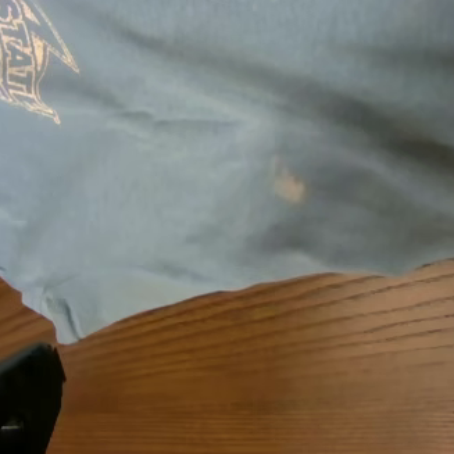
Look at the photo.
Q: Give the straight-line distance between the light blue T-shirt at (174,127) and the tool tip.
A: around 140 mm
